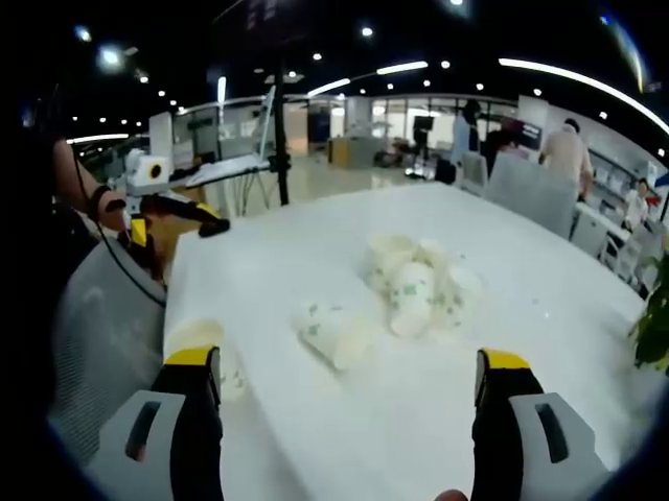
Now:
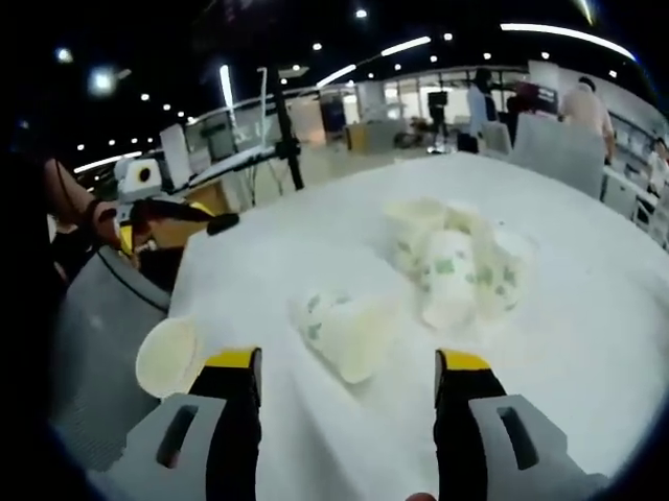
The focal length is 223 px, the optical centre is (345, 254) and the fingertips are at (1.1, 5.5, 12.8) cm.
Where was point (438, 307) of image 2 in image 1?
[403, 319]
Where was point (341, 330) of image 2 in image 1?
[335, 330]
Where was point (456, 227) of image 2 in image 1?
[422, 260]
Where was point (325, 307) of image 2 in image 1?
[323, 312]
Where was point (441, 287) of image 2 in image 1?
[406, 305]
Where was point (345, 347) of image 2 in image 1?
[338, 342]
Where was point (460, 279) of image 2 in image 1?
[421, 300]
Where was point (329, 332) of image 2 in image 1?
[326, 331]
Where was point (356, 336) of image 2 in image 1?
[345, 335]
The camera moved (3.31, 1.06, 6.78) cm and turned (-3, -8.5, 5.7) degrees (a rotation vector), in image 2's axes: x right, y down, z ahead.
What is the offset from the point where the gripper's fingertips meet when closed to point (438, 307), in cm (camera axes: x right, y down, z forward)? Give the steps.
Match in image 1: (403, 319)
Lens distortion: small
With the camera's turn undone = (403, 319) rotated by (3, 8.5, -5.7) degrees = (445, 302)
Parallax in x = 445 − 438 = 7 px, too small to triangulate
Depth ≈ 18.3 cm
Right of the camera ≈ 8.3 cm
Down from the camera ≈ 4.8 cm
From the fingertips = (right, down, depth) − fingertips = (8.3, 4.8, 18.3) − (1.1, 5.5, 12.8) = (7.2, -0.7, 5.5) cm
Between the fingers? no
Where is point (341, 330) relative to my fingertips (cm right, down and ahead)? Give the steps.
Match in image 1: (335, 330)
Lens distortion: small
With the camera's turn undone = (335, 330) rotated by (3, 8.5, -5.7) degrees = (375, 317)
Parallax in x = 375 − 341 = 34 px
Pixels from centre = 375 − 345 = 30 px
Depth = (focal length × move right − pixels from centre × move ahead) ÷ parallax = (223 × 3.31 − 30 × 6.78) ÷ 34 = (738.13 − 203.4) ÷ 34 = 534.73 ÷ 34 = 15.7 cm
Right of the camera ≈ -0.3 cm
Down from the camera ≈ 5.7 cm
From the fingertips = (right, down, depth) − fingertips = (-0.3, 5.7, 15.7) − (1.1, 5.5, 12.8) = (-1.4, 0.2, 2.9) cm
Between the fingers? no
